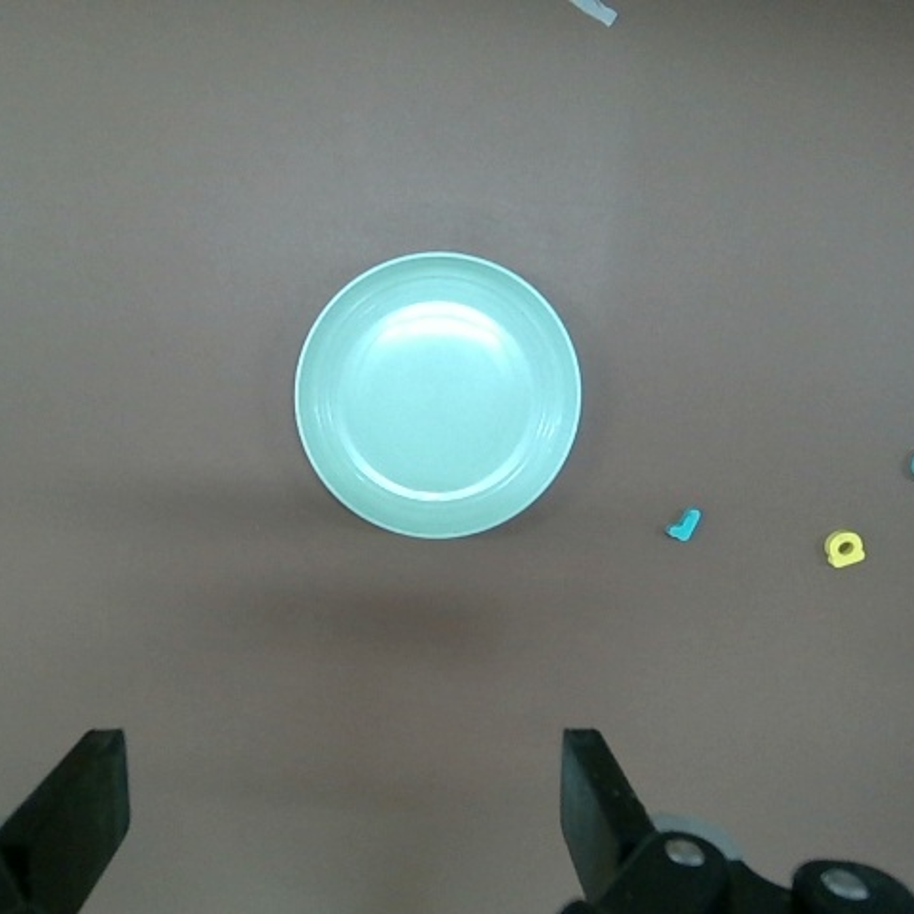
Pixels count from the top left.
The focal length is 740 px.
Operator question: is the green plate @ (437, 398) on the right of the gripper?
Yep
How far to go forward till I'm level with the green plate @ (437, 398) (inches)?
About 14.7 inches
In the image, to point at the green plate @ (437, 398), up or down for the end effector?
Up
